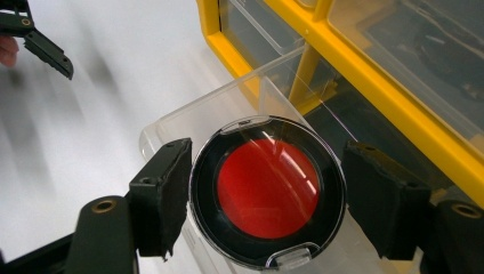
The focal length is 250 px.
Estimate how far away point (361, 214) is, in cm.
8.3
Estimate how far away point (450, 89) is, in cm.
10.6
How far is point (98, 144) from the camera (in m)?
0.23
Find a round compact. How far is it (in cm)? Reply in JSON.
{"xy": [267, 186], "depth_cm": 8.6}
